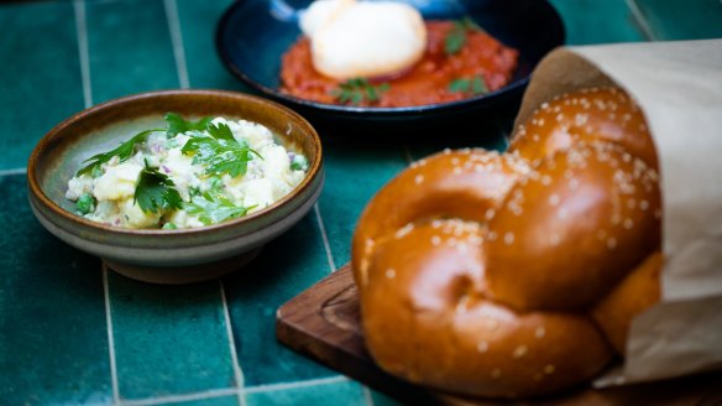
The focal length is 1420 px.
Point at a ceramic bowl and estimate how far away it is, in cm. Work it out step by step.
Pixel: (181, 241)
Endpoints: (30, 187), (322, 185)
Apparent span = sqrt((322 - 30)^2 + (187 - 185)^2) = 292 px
Actual span: about 15.8 cm
Depth = focal length * actual span / apparent span = 1420 * 15.8 / 292 = 76.8 cm
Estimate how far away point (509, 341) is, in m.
0.646
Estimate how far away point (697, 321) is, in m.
0.655
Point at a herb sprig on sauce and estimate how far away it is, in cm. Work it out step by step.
Pixel: (359, 92)
Endpoints: (331, 93), (390, 88)
Apparent span = sqrt((390 - 331)^2 + (93 - 88)^2) = 59 px
Actual span: about 3.9 cm
Depth = focal length * actual span / apparent span = 1420 * 3.9 / 59 = 93.9 cm
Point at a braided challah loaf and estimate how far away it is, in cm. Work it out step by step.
Pixel: (516, 253)
Endpoints: (375, 359), (654, 151)
Apparent span = sqrt((654 - 375)^2 + (359 - 151)^2) = 348 px
Actual span: about 16.0 cm
Depth = focal length * actual span / apparent span = 1420 * 16.0 / 348 = 65.3 cm
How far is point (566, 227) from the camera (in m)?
0.638
